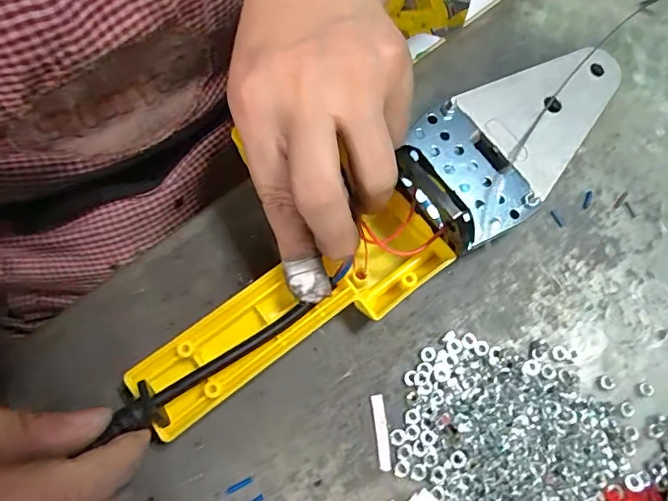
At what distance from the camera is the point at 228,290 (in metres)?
0.239

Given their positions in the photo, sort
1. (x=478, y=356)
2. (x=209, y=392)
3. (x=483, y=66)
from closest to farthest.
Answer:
(x=209, y=392) → (x=478, y=356) → (x=483, y=66)

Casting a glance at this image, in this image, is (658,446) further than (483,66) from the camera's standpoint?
No

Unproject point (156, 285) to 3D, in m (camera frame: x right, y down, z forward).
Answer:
(-0.086, 0.017, 0.239)

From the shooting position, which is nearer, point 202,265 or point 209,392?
point 209,392

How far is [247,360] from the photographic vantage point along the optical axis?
0.208 m

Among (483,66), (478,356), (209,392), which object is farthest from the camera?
(483,66)

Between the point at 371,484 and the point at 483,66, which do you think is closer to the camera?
the point at 371,484

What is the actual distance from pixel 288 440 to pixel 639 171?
23.1 cm

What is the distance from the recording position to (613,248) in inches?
9.62

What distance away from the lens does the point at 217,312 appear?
0.698 feet

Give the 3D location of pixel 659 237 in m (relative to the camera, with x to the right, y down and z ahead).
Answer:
(0.176, -0.007, 0.247)

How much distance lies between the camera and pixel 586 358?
22.7 cm

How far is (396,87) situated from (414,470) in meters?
0.164

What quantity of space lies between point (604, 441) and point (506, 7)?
0.253 m

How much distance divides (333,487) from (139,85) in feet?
0.718

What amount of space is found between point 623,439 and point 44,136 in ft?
1.033

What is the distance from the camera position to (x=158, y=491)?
0.210m

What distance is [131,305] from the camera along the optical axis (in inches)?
9.40

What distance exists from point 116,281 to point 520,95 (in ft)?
0.722

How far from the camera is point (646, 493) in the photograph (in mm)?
207

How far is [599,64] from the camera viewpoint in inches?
9.68

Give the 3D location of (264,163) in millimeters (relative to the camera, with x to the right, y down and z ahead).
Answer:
(-27, -34, 190)
